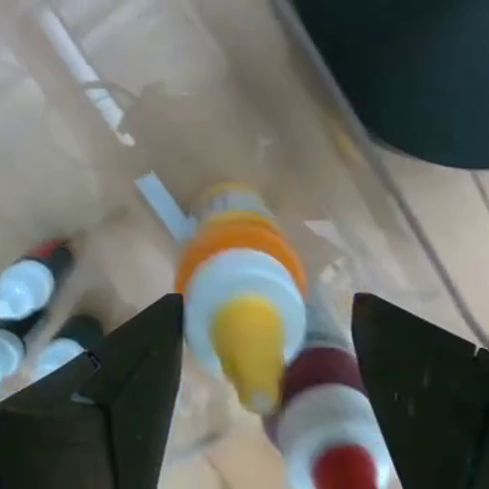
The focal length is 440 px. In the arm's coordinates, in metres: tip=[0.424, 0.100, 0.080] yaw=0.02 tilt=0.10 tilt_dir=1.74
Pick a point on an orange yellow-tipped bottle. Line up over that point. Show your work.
Orange yellow-tipped bottle: pixel (241, 302)
Going straight down, the gripper lands at: (278, 320)
Error right in the picture ≈ -0.009 m
Error up in the picture ≈ 0.010 m
Picture right, in the arm's axes = (cos(yaw), sin(yaw)) = (cos(0.02), sin(0.02)) = (1.000, 0.020)
Picture up, in the arm's axes = (-sin(yaw), cos(yaw)) = (-0.020, 1.000)
Move = error right * picture right + error up * picture up = -0.009 * (1.000, 0.020) + 0.010 * (-0.020, 1.000) = (-0.009, 0.010) m
Target = tip + move = (0.424, 0.100) + (-0.009, 0.010) = (0.415, 0.110) m
Distance to move = sqrt((-0.009)^2 + 0.010^2) = 0.013 m
Lined up before moving (within 0.02 m)? 0.013 < 0.02, so yes
